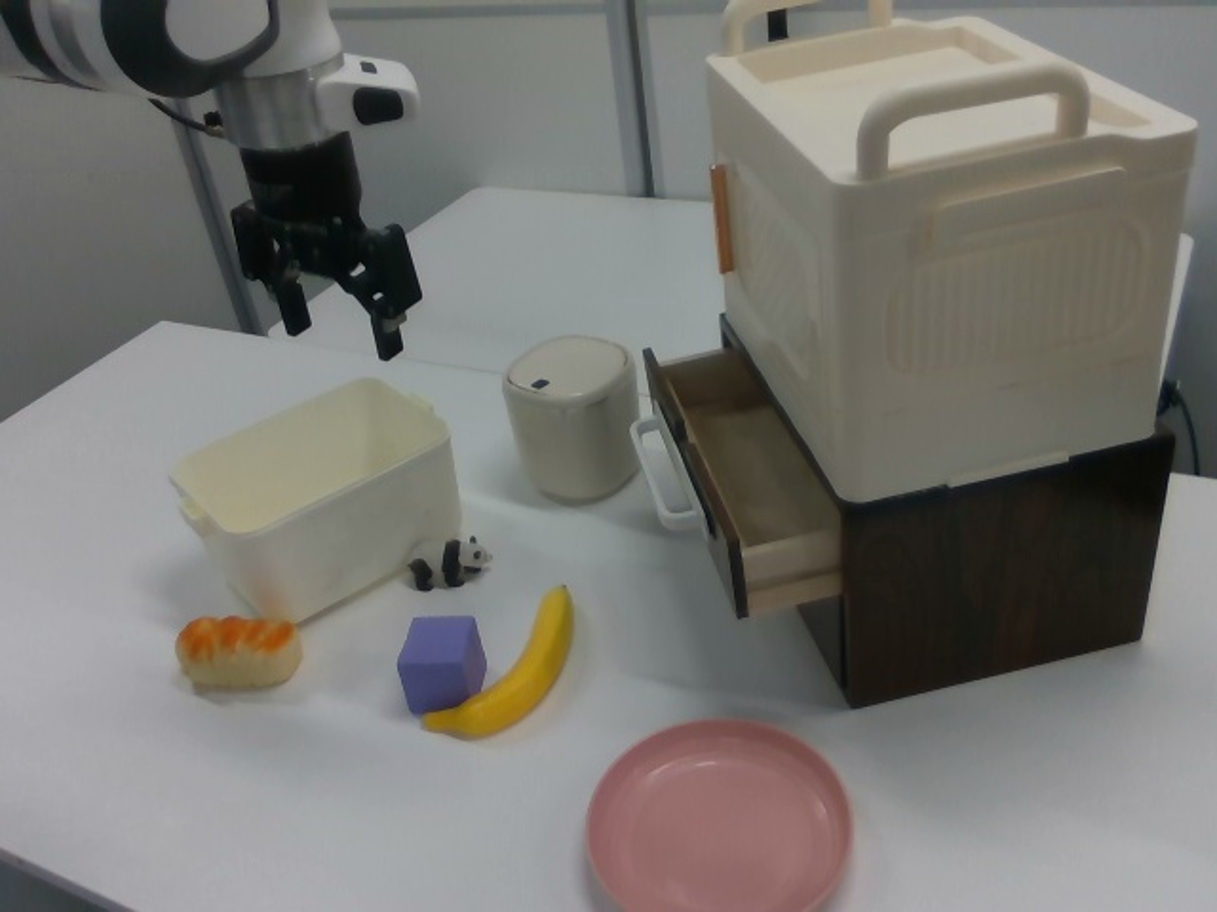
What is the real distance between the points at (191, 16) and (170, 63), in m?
0.028
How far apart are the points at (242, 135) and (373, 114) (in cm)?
8.5
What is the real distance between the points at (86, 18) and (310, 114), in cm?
15.1
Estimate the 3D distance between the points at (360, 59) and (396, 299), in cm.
16.2
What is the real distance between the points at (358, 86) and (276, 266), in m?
0.163
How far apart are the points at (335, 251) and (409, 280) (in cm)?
5.5
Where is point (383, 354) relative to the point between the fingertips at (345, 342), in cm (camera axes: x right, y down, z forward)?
3.5, 1.2, -3.2
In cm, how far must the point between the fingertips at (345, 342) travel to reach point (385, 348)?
5.1
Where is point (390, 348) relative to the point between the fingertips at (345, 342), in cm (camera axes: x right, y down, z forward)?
4.1, 0.8, -3.4
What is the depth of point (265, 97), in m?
0.727
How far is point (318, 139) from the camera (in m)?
0.766
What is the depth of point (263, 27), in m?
0.676
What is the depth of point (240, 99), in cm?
73.1
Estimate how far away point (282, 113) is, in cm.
73.4
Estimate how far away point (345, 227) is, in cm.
79.9
